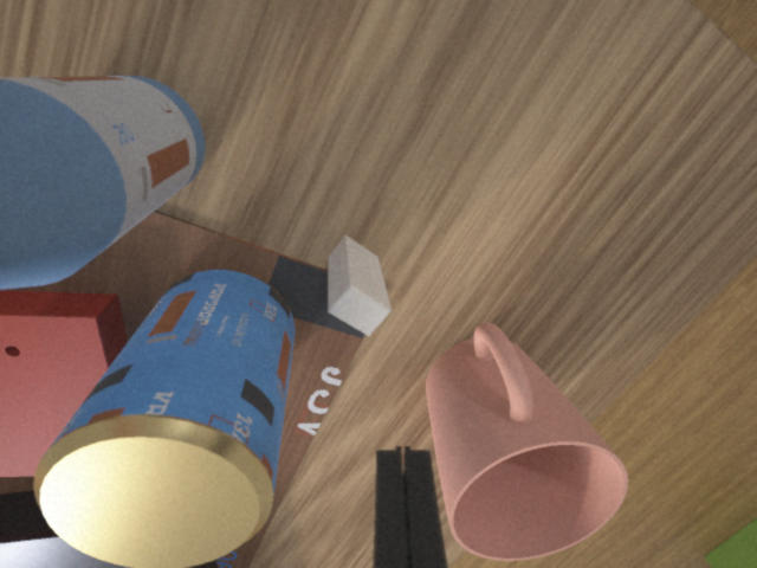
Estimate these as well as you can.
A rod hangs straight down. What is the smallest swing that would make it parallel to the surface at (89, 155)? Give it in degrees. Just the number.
0

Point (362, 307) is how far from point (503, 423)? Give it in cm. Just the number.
8.6

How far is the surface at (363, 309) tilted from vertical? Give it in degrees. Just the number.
90

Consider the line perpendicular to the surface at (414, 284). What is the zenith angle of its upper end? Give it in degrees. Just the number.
0

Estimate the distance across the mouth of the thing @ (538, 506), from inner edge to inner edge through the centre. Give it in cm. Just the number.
8.2

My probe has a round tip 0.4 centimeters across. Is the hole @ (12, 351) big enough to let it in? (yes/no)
yes

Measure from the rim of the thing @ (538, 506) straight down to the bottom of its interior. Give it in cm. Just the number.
8.7

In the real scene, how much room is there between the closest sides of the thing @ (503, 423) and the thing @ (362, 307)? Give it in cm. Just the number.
5.6

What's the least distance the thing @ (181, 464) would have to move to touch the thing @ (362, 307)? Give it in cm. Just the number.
3.2

